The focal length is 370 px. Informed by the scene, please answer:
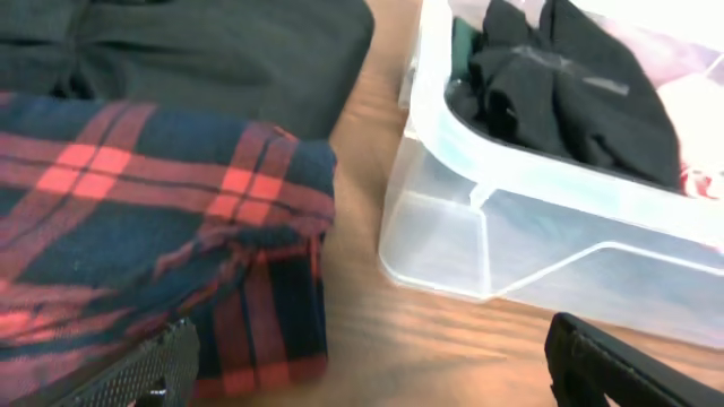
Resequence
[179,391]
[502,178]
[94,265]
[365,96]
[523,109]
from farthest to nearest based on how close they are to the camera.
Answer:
[365,96], [523,109], [94,265], [502,178], [179,391]

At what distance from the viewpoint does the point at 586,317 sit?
0.248 meters

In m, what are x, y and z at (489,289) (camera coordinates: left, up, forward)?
(-0.078, -0.053, 0.228)

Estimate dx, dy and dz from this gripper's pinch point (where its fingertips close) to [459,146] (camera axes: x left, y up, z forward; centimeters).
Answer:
(-3.2, 5.3, 2.4)

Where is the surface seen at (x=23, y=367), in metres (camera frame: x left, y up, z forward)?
(0.129, -0.062, 0.138)

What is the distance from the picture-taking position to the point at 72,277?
0.150 m

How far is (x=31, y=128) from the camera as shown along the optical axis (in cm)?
18.5

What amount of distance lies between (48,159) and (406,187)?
0.175 m

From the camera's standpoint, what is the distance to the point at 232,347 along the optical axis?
0.536 ft

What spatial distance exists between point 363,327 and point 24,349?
15.2cm

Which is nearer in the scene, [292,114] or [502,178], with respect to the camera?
[502,178]

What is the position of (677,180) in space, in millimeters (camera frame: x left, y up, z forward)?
(-183, 14, 212)

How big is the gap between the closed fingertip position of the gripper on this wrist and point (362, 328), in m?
0.127

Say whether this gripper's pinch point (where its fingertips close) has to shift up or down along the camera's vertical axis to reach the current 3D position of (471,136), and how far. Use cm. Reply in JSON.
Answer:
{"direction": "up", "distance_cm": 5.6}

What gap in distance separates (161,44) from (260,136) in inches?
4.12

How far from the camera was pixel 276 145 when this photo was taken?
0.631ft

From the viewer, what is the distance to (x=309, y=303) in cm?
18.5

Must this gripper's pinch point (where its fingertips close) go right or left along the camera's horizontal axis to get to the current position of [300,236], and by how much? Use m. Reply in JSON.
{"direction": "left", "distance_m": 0.030}

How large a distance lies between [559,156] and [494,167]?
0.349 feet

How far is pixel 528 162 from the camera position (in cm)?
12.0

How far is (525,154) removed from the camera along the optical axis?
121mm

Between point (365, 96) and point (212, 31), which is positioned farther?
point (365, 96)

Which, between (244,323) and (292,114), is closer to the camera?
(244,323)

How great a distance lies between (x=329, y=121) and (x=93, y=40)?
15.4 centimetres

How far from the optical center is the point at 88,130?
0.187m

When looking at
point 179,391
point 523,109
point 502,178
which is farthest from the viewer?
point 523,109

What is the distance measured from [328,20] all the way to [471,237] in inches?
8.22
